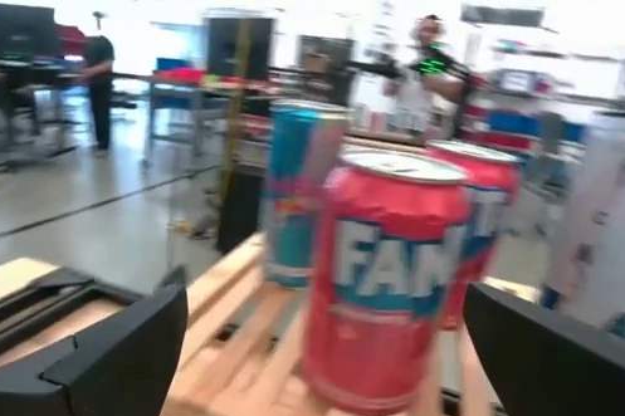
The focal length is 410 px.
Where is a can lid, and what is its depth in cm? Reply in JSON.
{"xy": [400, 165], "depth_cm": 18.0}
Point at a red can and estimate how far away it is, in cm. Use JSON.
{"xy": [391, 230], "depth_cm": 16.5}
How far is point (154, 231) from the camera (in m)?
2.959
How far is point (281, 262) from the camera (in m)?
0.304
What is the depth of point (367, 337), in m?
0.182
